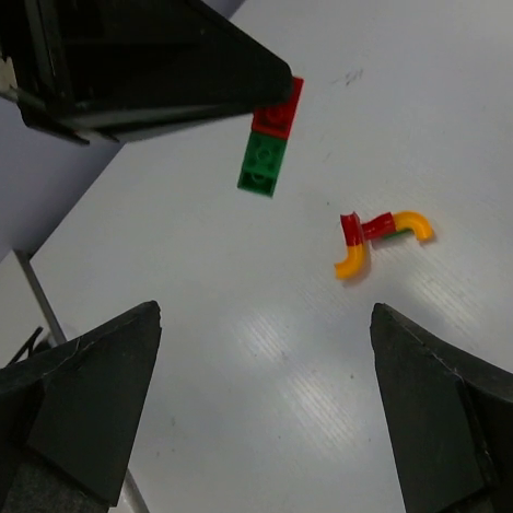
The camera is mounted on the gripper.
end effector tip to the small red plastic brick located at column 274, row 120 distance: 8 cm
